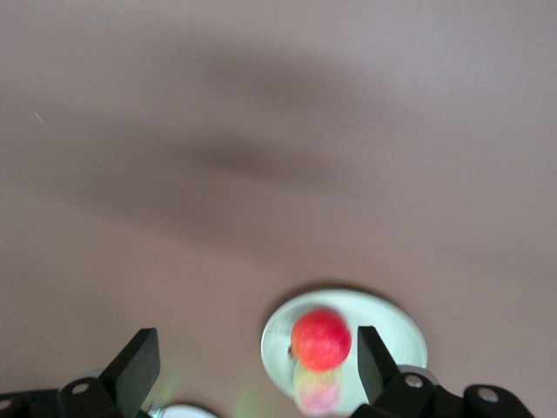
i need the depth for the surface at 460,293
[cm]
roughly 42.3cm
If I'm looking through this camera, how far away is the surface at 318,332? [cm]
roughly 42.8cm
Verify: the surface at 515,365 has smaller depth from the camera than the surface at 190,360. (yes/no)
yes
Estimate the distance between the camera and the surface at 174,254. [cm]
roughly 47.8cm
